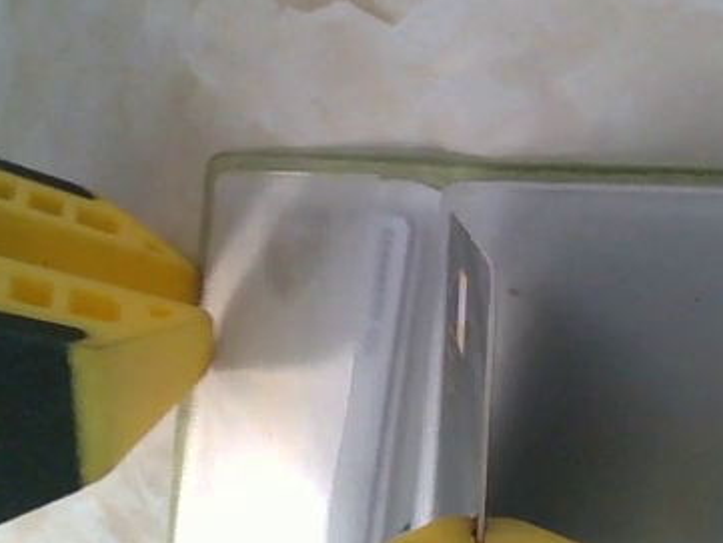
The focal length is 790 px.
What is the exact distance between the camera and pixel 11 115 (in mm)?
272

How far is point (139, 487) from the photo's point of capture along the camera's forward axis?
0.716 feet

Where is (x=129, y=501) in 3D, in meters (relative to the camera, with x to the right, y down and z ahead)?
(-0.061, 0.062, 0.221)

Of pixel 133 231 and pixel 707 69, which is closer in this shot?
pixel 707 69

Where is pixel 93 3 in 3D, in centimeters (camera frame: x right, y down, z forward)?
(-7.8, -7.9, 24.4)

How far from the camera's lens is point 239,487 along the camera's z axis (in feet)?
0.63

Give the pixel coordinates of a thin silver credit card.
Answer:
(471, 359)

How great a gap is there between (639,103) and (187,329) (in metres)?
0.10

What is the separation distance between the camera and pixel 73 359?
0.15 m

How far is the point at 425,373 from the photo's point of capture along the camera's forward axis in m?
0.15

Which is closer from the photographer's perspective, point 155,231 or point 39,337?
point 39,337

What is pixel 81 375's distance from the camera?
15.6cm

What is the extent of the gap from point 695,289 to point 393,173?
69mm

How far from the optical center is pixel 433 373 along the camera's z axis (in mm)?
151

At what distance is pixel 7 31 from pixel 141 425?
0.17 meters

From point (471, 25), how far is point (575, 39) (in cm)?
2.4

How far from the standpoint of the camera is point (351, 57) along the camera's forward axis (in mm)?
176

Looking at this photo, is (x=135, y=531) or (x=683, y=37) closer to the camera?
(x=683, y=37)
